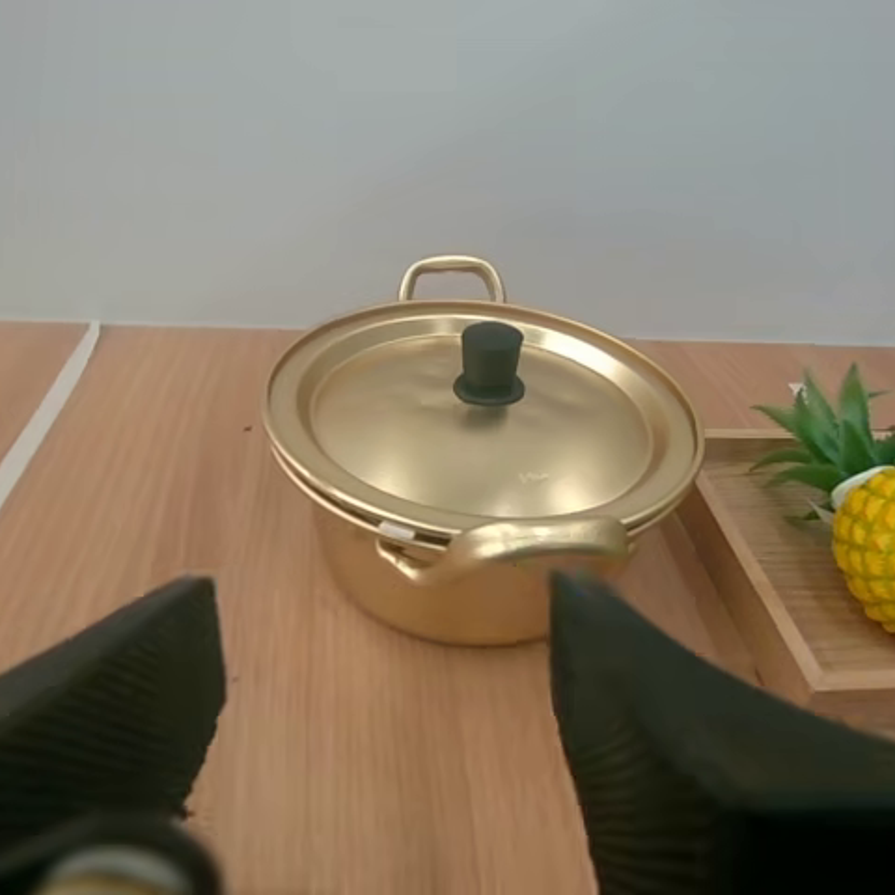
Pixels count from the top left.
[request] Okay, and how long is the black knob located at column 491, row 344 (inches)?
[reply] It's 1.3 inches long.
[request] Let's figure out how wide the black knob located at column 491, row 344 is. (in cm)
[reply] Approximately 2.0 centimetres.
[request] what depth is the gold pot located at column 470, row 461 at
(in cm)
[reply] It's 25.4 centimetres away.
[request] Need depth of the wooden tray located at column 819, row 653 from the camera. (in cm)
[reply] Close to 28.1 centimetres.
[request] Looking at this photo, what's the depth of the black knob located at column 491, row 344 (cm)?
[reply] Approximately 26.9 centimetres.
